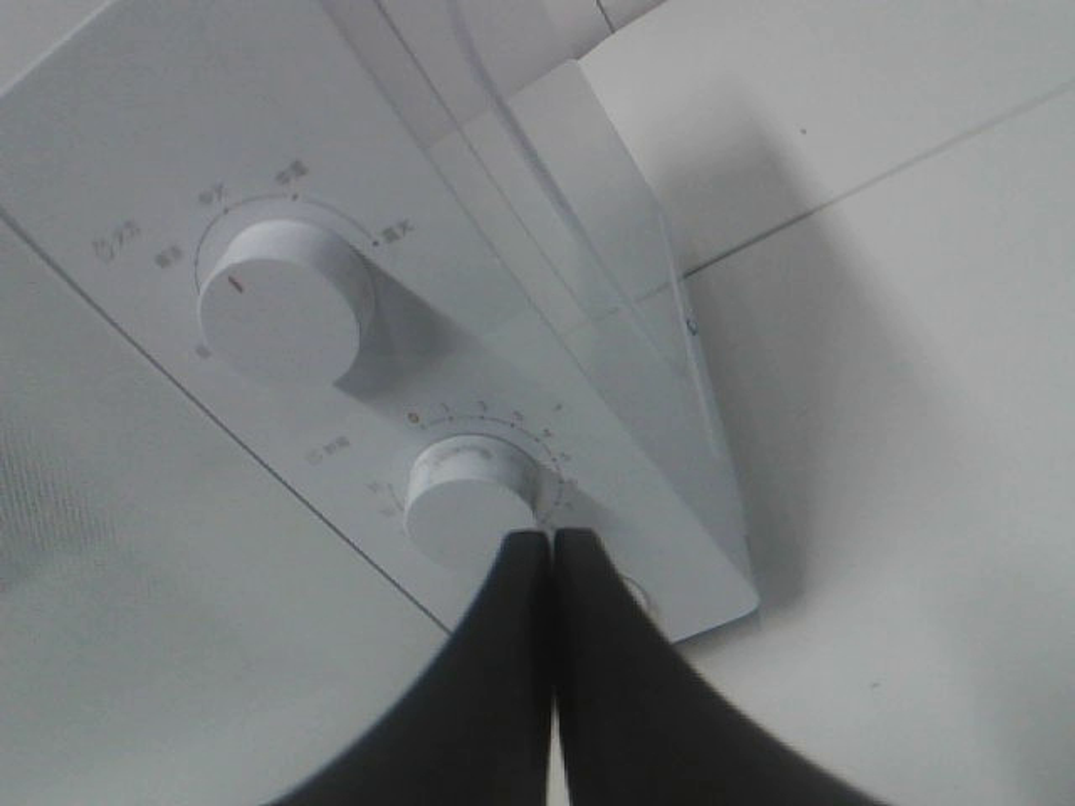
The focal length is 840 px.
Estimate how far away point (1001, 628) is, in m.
0.235
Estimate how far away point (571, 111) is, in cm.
38.1
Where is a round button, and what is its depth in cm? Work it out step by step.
Location: (286, 303)
Edge pixels: (257, 379), (314, 225)
Apparent size = √((314 − 257)² + (379 − 225)²) = 164 px
Real size ≈ 3.9 cm
Distance from the camera = focal length × real size / apparent size = 840 × 3.9 / 164 = 20.0 cm
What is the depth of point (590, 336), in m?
0.237
